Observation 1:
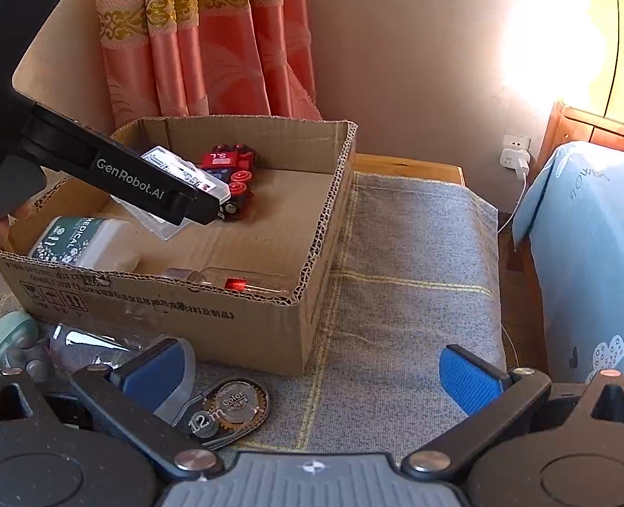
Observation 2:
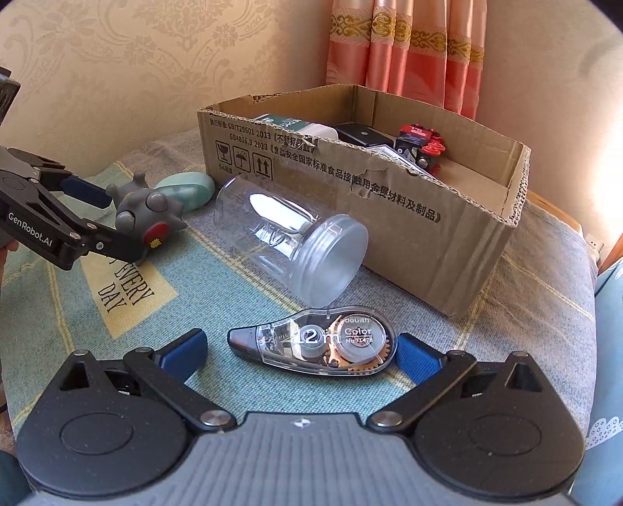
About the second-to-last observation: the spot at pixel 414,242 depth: 35.5 cm
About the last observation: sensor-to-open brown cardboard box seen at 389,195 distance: 14.3 cm
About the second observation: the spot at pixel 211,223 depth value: 22.7 cm
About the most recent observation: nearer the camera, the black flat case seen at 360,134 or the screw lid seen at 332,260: The screw lid
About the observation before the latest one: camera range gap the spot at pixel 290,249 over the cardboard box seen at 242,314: 11.7 cm
